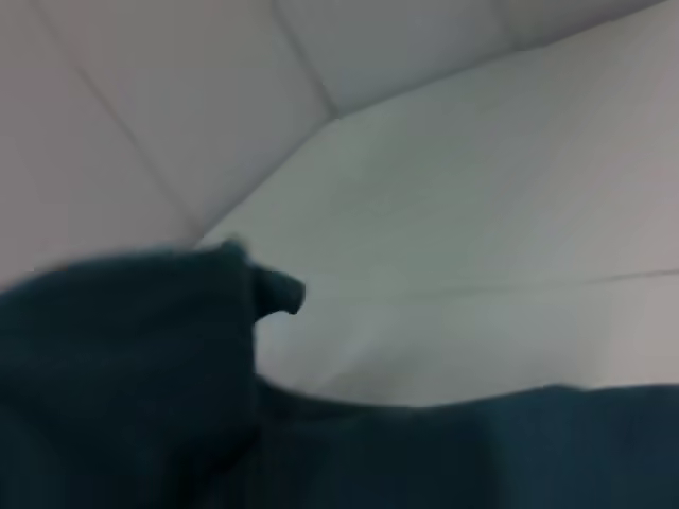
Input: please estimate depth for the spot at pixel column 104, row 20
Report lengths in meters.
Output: 0.933
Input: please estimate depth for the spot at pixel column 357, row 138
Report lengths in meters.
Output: 1.037
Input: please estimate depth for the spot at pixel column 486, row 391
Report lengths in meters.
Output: 0.374
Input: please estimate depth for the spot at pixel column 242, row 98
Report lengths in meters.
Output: 1.106
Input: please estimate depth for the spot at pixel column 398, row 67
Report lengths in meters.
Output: 1.099
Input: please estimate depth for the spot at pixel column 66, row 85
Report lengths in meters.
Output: 0.886
